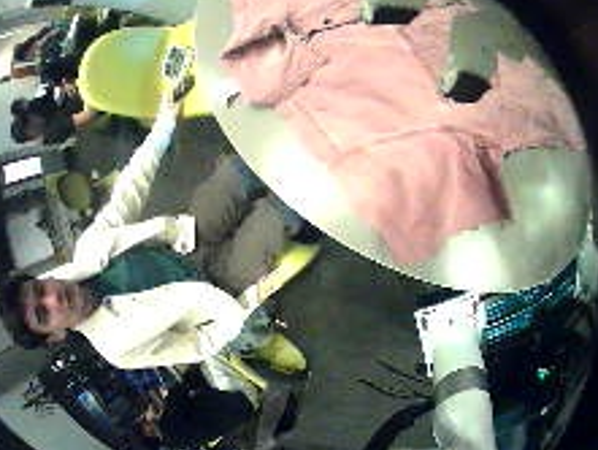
Depth to point (215, 207), please.
A) 28.8cm B) 63.1cm C) 138.3cm
B) 63.1cm
I want to know how far point (374, 329) is from the camera.
A) 115.4cm B) 442.9cm C) 226.1cm D) 58.9cm
A) 115.4cm
I want the one farther from the camera, point (220, 185) or point (96, 323).
A) point (96, 323) B) point (220, 185)
B) point (220, 185)
Need the closer of point (225, 237) and point (361, 356) to the camera.
A) point (361, 356) B) point (225, 237)
B) point (225, 237)
Compute the depth of point (339, 353) in camera coordinates.
A) 208.8cm B) 127.1cm
B) 127.1cm
How long would a straight line from point (339, 353) to point (220, 185) be?
A) 266.0cm B) 133.7cm
B) 133.7cm
How far from point (361, 356) is point (225, 237)?
A) 56.3cm B) 122.0cm
B) 122.0cm
